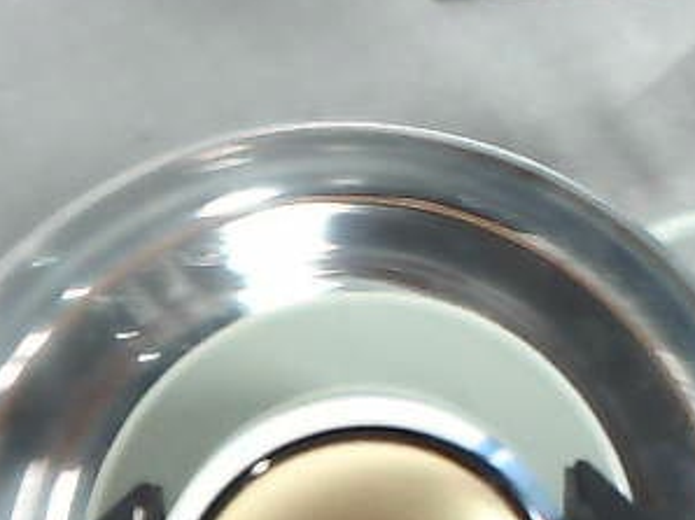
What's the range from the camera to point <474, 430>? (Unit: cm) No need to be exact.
Maybe 9cm.
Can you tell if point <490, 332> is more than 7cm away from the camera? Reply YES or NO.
YES
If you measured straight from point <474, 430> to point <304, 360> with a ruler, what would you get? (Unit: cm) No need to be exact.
3cm
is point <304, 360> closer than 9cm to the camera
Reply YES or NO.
NO
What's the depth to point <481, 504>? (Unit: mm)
Point <481, 504> sits about 87mm away.
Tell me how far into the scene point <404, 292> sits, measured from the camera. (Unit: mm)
198mm.
